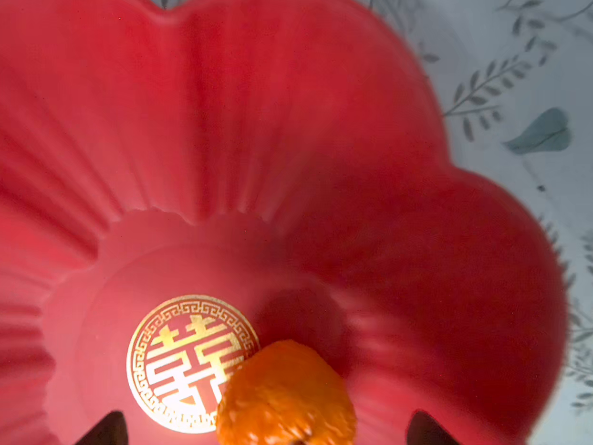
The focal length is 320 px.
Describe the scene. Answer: A red dish with a scalloped, petal-like rim sits on a pale surface printed with leaves. Inside it are a round gold emblem and a small orange fruit. Two dark gripper tips show at the bottom edge.
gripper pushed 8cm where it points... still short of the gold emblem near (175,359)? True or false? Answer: False
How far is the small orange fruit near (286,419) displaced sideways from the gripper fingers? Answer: Right: 0.7cm
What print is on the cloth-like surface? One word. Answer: Leaves
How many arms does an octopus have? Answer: An octopus has eight arms.
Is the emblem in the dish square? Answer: No, the emblem is round.
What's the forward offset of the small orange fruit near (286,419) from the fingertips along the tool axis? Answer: 1.0cm
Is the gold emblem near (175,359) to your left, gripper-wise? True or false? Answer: True
